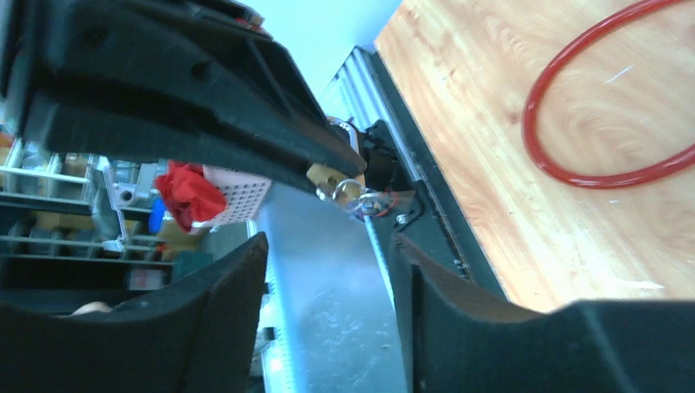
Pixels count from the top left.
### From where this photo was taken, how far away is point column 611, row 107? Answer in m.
0.336 meters

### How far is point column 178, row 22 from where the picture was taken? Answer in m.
0.126 meters

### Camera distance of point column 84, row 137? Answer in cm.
12.1 centimeters

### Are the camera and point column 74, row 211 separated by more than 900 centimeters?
No

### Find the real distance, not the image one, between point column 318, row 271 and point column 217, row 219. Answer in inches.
14.2 inches

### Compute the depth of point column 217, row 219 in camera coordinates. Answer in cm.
91.1 centimeters

